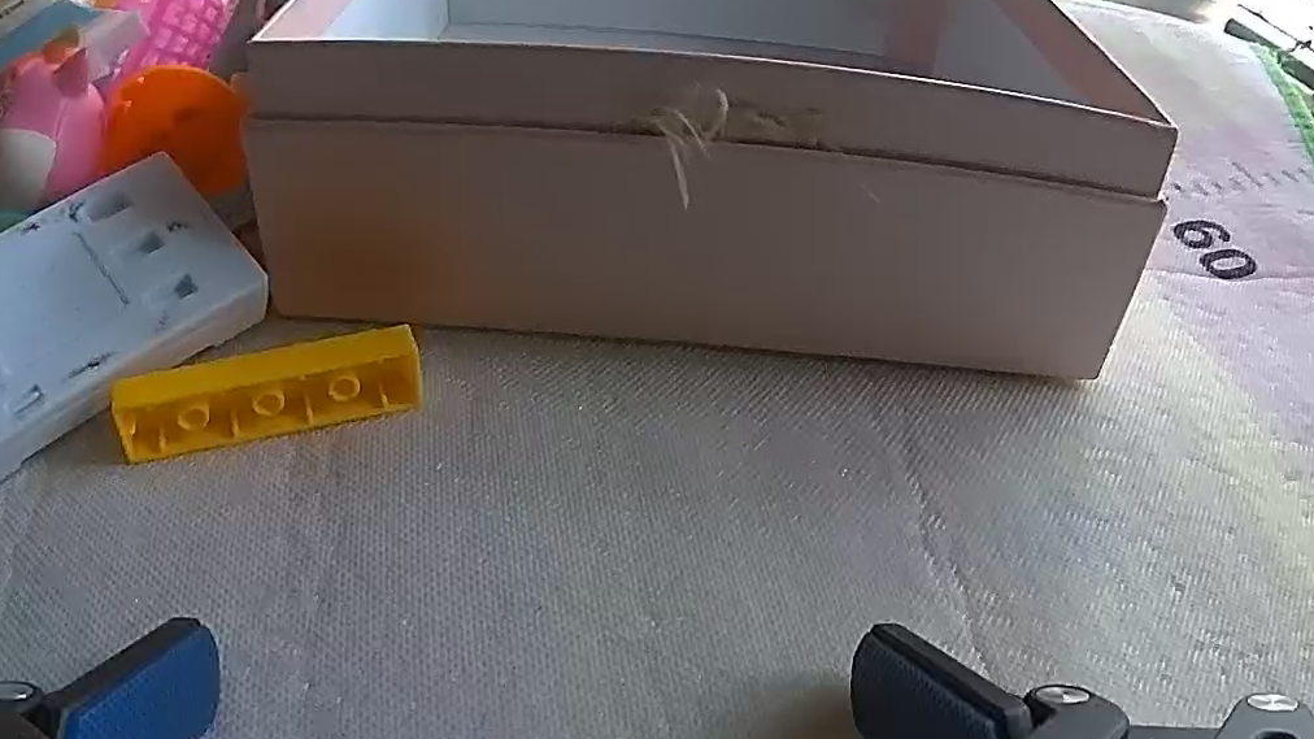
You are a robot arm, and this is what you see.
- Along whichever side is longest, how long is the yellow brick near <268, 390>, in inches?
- 2.5 inches
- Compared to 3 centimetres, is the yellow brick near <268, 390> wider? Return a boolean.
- false
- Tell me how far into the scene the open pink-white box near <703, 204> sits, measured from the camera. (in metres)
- 0.190 metres
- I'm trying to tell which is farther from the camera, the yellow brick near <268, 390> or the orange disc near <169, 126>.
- the orange disc
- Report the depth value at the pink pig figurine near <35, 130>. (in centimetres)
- 20.3 centimetres
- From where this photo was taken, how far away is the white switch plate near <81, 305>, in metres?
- 0.188 metres
